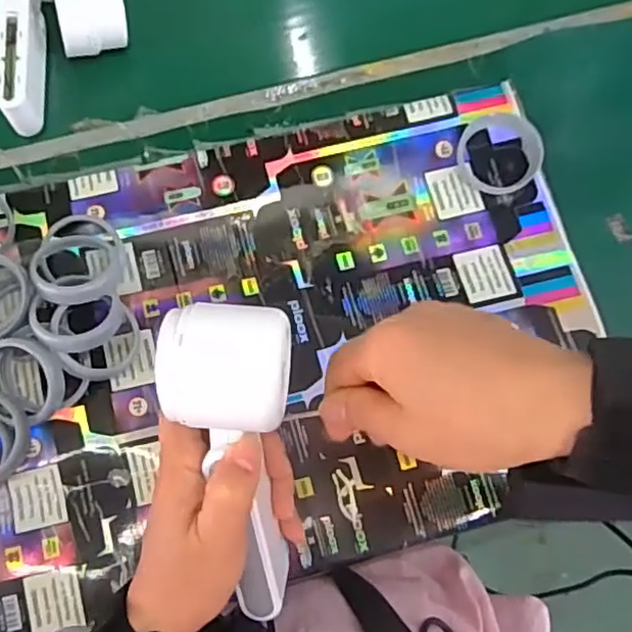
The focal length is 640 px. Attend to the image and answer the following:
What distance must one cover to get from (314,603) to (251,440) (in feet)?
0.63

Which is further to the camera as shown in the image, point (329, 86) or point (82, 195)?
point (329, 86)

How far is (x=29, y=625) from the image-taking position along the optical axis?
1.192ft

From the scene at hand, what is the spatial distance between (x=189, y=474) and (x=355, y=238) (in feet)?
0.80

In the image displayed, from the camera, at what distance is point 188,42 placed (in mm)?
1534

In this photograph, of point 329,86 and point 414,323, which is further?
point 329,86

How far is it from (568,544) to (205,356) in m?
0.99

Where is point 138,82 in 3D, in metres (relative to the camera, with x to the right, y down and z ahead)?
(-0.421, -0.526, 1.521)

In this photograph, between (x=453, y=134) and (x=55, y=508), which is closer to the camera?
(x=55, y=508)

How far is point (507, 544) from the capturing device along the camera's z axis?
44.04 inches

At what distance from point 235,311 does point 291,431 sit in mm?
166

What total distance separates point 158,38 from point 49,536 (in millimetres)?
1350

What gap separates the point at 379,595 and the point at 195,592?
7.88 inches

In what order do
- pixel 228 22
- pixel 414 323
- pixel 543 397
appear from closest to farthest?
1. pixel 543 397
2. pixel 414 323
3. pixel 228 22

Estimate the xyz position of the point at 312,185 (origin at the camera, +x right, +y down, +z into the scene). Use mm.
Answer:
(-6, -92, 488)

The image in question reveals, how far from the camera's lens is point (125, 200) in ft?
1.53

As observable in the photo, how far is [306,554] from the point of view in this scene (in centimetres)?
39.4

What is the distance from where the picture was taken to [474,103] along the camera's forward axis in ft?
1.70

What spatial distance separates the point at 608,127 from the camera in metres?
0.53

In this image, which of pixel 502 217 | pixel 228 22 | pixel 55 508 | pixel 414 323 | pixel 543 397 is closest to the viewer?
pixel 543 397

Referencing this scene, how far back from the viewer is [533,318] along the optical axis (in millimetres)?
468

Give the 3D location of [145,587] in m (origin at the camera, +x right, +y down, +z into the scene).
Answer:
(-0.083, 0.132, 0.286)

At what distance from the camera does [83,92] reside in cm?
54.2
